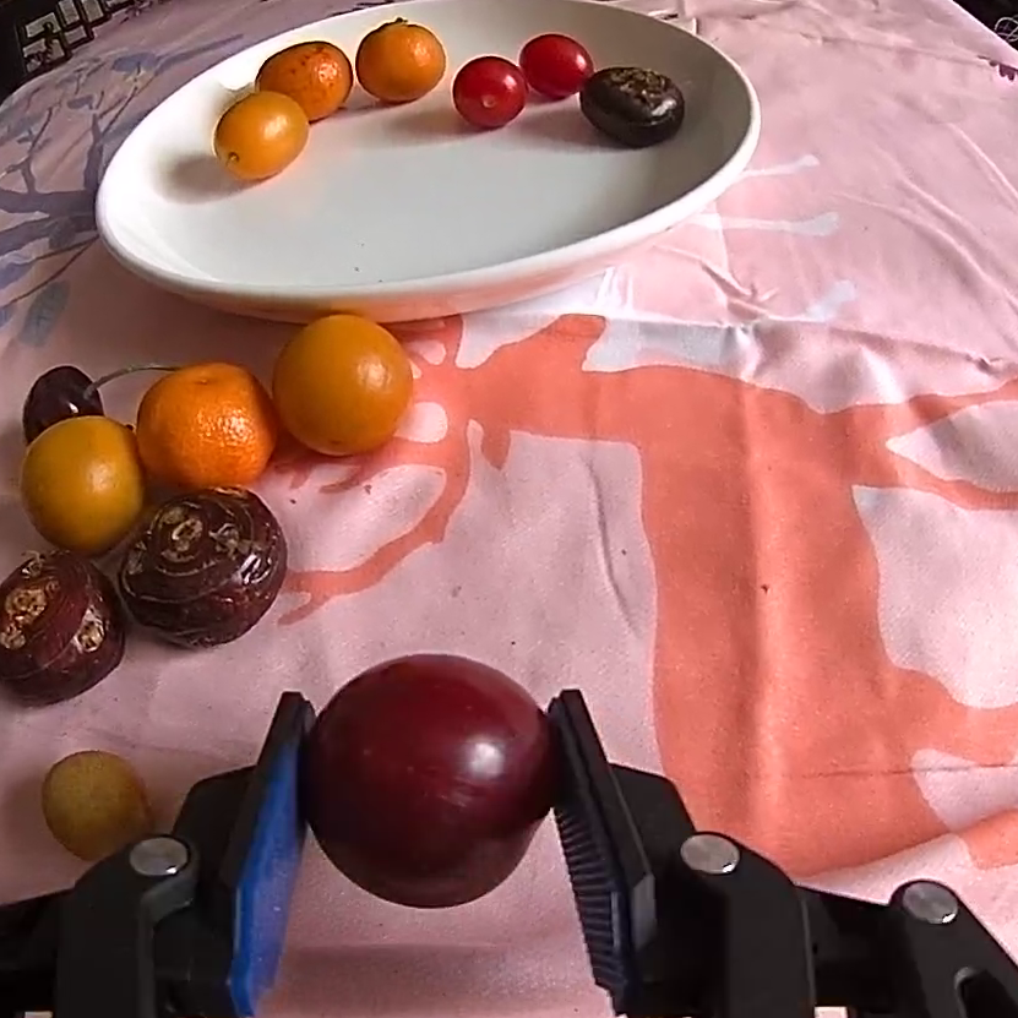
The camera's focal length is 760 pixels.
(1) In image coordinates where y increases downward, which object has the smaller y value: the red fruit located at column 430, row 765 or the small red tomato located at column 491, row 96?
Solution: the small red tomato
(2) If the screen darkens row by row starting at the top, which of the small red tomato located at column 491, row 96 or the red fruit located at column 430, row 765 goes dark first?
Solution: the small red tomato
